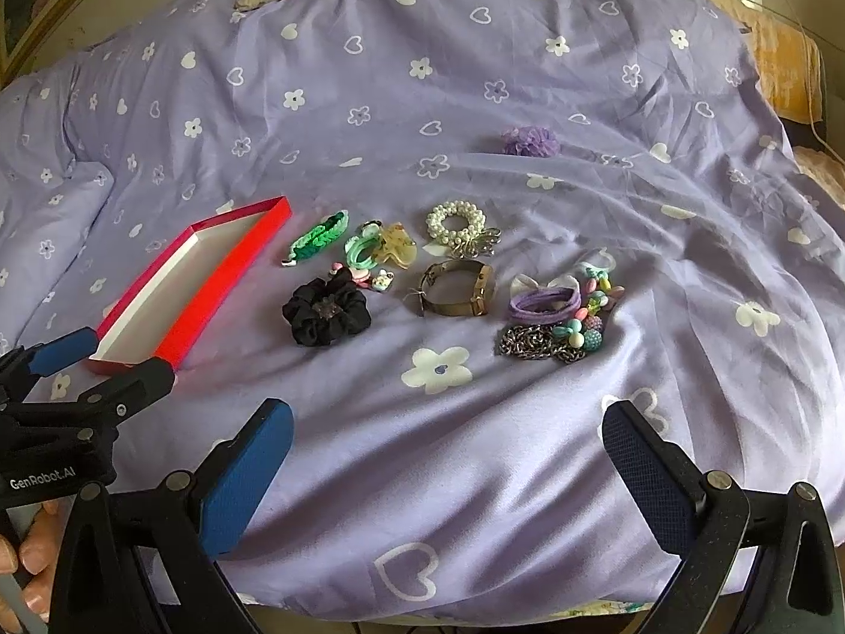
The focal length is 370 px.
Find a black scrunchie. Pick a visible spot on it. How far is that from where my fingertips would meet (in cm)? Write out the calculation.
Where the fingertips would meet: pixel (448, 395), depth ~ 12.9 cm
Black scrunchie: pixel (325, 312), depth ~ 26.8 cm
Ahead = object depth - fingertip depth = 26.8 - 12.9 = 13.9 cm
Right of the fingertips ~ -9.1 cm
Down from the fingertips ~ -2.2 cm
Straight-line distance = sqrt(ahead**2 + right**2 + down**2) = sqrt(13.9**2 + (-9.1)**2 + (-2.2)**2) = 16.8 cm
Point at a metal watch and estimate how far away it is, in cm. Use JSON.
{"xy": [457, 287], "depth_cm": 28.7}
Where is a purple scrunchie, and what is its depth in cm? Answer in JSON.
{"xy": [528, 141], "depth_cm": 43.4}
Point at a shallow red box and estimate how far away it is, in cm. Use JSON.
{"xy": [222, 273], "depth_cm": 32.1}
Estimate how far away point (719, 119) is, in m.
0.46
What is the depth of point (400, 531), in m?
0.15
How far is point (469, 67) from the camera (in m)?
0.55
